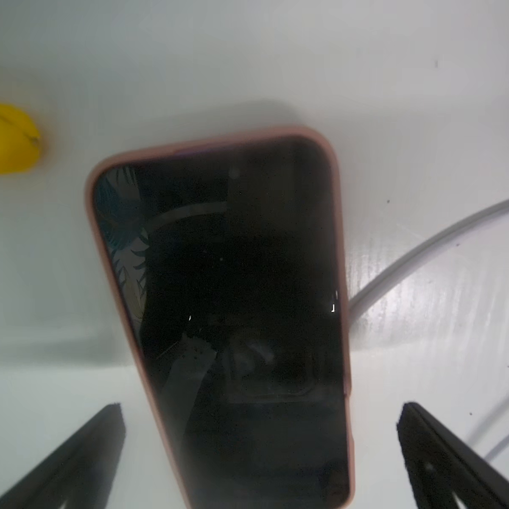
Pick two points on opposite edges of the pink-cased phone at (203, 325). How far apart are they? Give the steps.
Actual size ≈ 7.6 cm
Edges: (125, 331), (347, 316)
Size in the image = sqrt((347 - 125)^2 + (331 - 316)^2) = 223 px
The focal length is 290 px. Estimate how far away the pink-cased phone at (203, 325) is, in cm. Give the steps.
Depth = focal length * actual size / size in the image = 290 * 7.6 / 223 = 9.9 cm
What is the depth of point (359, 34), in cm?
8.0
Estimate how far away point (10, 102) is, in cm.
8.2
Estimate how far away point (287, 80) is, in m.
0.08
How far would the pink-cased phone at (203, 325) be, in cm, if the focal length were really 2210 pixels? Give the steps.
Depth = focal length * actual size / size in the image = 2210 * 7.6 / 223 = 75.3 cm
